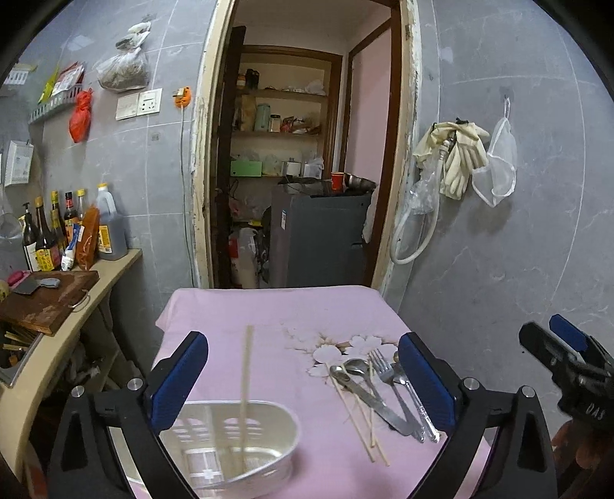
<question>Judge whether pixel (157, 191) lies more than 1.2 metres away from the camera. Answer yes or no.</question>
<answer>No</answer>
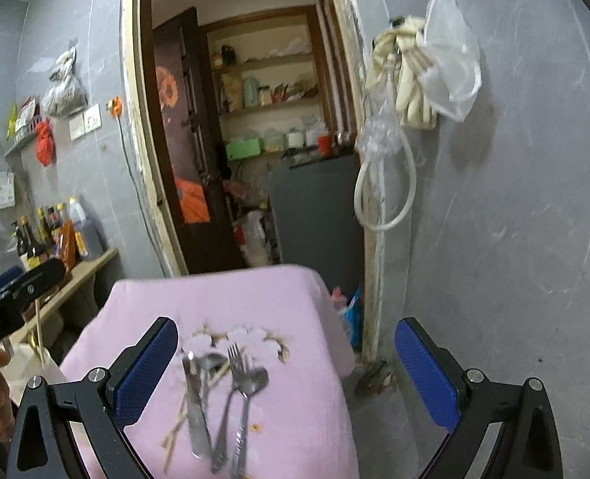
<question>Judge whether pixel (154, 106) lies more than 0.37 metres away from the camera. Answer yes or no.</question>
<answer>Yes</answer>
